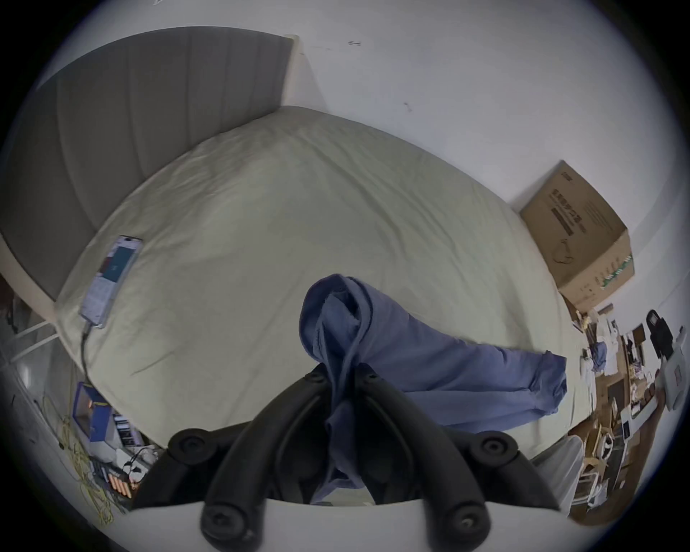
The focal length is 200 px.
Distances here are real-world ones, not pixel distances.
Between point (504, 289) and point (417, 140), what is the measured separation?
0.838m

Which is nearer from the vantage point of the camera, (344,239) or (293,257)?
(293,257)

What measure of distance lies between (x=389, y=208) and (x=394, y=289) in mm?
202

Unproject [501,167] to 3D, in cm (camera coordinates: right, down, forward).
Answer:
(86.4, -60.4, 80.4)

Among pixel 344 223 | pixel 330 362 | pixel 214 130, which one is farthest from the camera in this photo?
pixel 214 130

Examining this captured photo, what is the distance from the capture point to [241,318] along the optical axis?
21.7 cm

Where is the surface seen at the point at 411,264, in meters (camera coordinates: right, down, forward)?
(0.115, -0.021, 0.344)

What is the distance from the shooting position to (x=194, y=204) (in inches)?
11.10

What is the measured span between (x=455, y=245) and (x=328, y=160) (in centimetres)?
37.8

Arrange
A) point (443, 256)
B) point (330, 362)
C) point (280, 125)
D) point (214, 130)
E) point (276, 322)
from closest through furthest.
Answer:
point (330, 362) → point (276, 322) → point (443, 256) → point (214, 130) → point (280, 125)

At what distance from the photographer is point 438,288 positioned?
334mm

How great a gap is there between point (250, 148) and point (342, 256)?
0.397m

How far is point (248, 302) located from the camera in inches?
9.08

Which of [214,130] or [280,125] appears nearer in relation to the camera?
[214,130]

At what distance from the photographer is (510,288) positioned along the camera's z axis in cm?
42.4

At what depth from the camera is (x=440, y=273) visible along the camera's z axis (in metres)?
0.356

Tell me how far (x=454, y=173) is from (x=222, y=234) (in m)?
0.965

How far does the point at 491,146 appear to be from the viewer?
0.736 m

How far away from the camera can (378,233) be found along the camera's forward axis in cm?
36.2

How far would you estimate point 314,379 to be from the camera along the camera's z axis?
89 mm

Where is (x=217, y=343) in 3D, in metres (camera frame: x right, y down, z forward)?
(-0.142, 0.075, 0.193)

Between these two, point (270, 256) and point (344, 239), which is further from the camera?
point (344, 239)

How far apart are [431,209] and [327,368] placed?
501 millimetres
